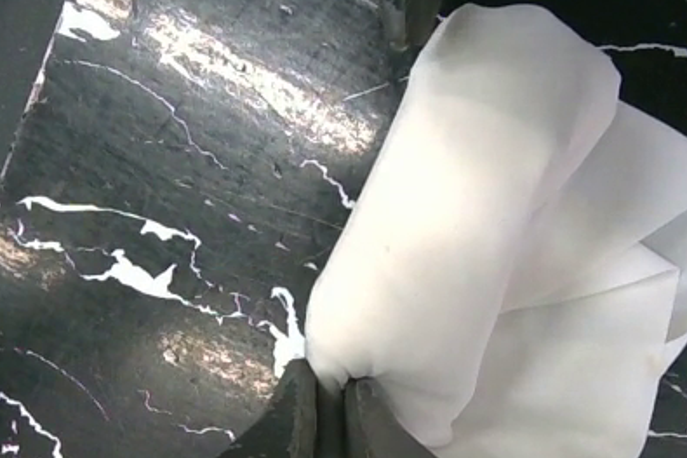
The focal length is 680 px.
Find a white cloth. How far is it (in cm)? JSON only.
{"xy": [533, 256], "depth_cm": 14.3}
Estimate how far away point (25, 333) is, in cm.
16.8
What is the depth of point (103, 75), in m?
0.149
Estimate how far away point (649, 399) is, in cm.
15.1
